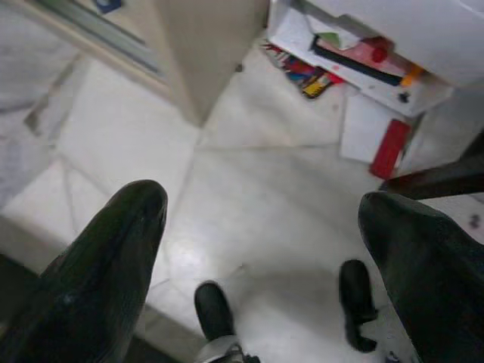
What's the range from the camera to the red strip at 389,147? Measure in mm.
approx. 663 mm

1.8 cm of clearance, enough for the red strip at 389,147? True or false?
false

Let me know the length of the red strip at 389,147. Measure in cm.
approx. 13.0 cm

